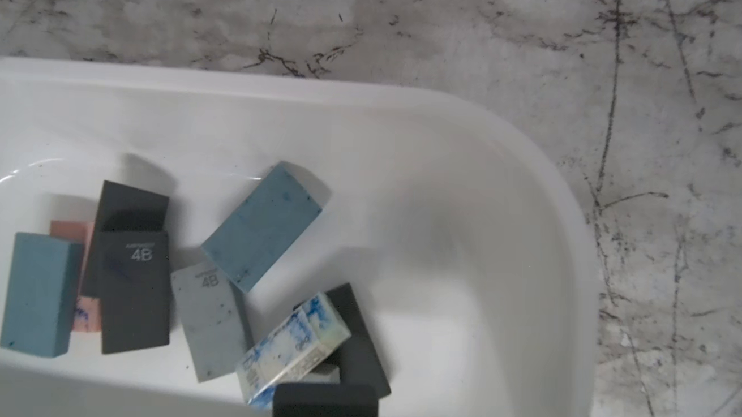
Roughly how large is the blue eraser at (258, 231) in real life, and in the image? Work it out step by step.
Actual span ≈ 4.4 cm
Endpoints: (222, 271), (301, 185)
Span in pixels = √((301 - 222)² + (271 - 185)²) = 117 px
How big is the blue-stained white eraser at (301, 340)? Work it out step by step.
Actual span ≈ 4.6 cm
Endpoints: (243, 392), (336, 311)
Span in pixels = √((336 - 243)² + (392 - 311)²) = 123 px
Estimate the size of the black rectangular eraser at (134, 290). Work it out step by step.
Actual span ≈ 4.4 cm
Endpoints: (132, 232), (137, 349)
Span in pixels = √((137 - 132)² + (349 - 232)²) = 117 px
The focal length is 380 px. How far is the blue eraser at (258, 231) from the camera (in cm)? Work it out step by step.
Depth = focal length × actual span / span in pixels = 380 × 4.4 / 117 = 14.3 cm
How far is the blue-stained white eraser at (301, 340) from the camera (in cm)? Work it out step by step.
Depth = focal length × actual span / span in pixels = 380 × 4.6 / 123 = 14.2 cm
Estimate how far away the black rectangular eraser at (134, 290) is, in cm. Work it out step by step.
Depth = focal length × actual span / span in pixels = 380 × 4.4 / 117 = 14.3 cm
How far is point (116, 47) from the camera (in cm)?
17.6
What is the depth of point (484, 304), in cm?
15.6
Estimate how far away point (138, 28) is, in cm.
17.4
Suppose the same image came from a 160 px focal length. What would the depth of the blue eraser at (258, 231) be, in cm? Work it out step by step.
Depth = focal length × actual span / span in pixels = 160 × 4.4 / 117 = 6.0 cm
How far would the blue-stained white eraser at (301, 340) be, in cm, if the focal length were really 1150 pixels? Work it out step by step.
Depth = focal length × actual span / span in pixels = 1150 × 4.6 / 123 = 43.0 cm
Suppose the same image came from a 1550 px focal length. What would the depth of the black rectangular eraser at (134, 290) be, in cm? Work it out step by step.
Depth = focal length × actual span / span in pixels = 1550 × 4.4 / 117 = 58.3 cm
